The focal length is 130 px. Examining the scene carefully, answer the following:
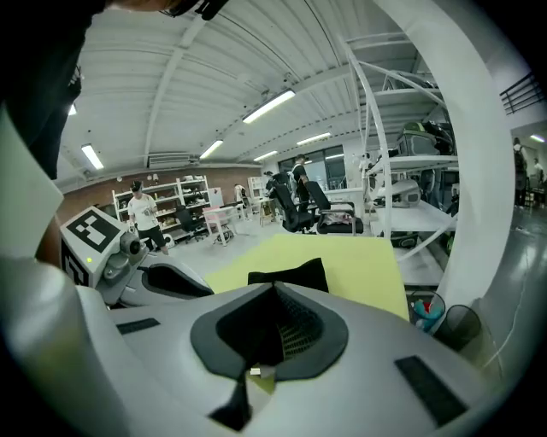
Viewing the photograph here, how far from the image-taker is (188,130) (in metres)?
2.449

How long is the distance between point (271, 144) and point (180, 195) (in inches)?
145.43

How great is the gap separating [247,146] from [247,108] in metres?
2.250

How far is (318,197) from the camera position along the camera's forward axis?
1461 millimetres

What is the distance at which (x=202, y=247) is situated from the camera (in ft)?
9.748

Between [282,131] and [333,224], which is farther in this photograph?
[282,131]

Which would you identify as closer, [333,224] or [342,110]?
[333,224]

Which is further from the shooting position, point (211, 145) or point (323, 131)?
point (323, 131)

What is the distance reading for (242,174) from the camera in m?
5.591

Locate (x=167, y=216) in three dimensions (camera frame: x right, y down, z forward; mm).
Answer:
(-3439, -121, 3474)

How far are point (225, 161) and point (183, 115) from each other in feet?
10.575

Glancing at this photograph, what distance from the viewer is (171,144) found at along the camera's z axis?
8.954ft

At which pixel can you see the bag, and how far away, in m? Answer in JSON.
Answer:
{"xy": [291, 276], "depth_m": 0.313}

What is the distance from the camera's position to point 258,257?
58.0 centimetres

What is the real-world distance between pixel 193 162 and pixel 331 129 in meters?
5.039

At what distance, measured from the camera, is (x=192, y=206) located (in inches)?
154.08

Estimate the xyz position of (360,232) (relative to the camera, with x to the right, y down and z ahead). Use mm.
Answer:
(874, 128, 1181)

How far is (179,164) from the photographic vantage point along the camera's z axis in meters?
3.746
